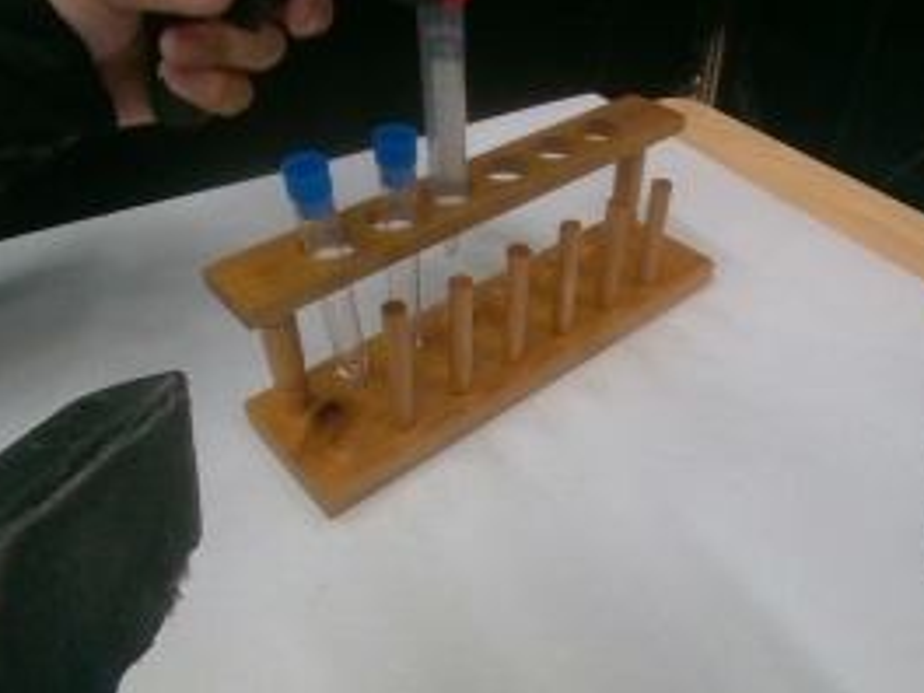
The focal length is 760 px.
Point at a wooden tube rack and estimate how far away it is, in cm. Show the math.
Location: (554, 306)
Edges: (252, 396), (661, 231)
Size in the image = √((661 - 252)² + (396 - 231)²) = 441 px
True size ≈ 20.3 cm
Distance from the camera = focal length · true size / size in the image = 760 · 20.3 / 441 = 35.0 cm
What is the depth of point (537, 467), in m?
0.315
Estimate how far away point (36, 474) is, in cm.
6.5
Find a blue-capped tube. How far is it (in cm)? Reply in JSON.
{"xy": [302, 169], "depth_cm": 25.7}
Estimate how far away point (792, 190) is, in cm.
53.0
